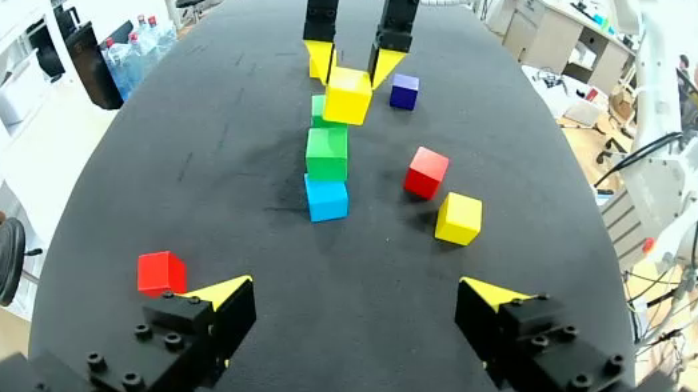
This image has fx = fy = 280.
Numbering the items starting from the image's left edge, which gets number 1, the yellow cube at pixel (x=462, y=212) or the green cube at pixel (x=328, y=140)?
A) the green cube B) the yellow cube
A)
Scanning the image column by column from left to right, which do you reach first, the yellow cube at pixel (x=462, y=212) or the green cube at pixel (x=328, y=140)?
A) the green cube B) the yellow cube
A)
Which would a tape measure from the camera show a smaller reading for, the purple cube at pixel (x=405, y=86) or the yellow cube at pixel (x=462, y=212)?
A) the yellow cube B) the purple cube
A)
